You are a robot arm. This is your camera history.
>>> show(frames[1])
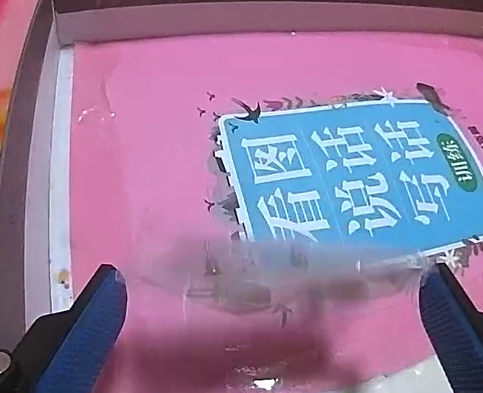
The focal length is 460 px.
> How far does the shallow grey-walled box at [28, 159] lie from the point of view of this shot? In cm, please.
15.6 cm
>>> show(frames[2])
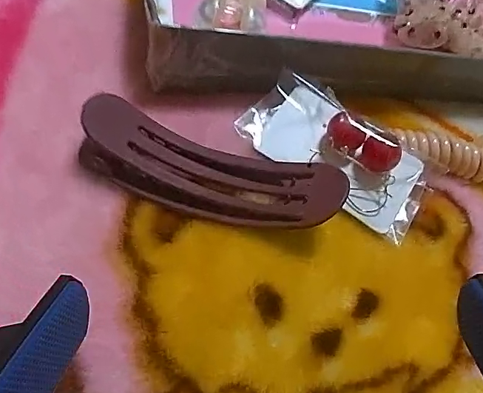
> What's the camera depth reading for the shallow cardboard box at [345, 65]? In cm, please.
20.6 cm
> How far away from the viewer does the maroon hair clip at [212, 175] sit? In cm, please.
17.7 cm
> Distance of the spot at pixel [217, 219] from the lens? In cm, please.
17.3 cm
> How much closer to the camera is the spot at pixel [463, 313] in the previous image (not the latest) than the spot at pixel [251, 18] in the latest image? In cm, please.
12.7 cm
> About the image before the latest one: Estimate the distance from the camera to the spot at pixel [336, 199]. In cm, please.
18.5 cm
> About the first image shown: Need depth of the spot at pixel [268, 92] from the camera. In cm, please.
21.8 cm
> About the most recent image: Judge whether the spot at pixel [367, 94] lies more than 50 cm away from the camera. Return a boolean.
False
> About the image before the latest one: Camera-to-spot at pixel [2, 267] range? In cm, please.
12.2 cm
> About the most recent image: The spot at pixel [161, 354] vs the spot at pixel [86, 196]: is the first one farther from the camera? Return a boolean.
False
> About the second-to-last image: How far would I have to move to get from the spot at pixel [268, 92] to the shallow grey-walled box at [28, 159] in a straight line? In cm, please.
11.7 cm
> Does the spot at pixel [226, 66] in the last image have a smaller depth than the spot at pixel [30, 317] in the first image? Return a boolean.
False
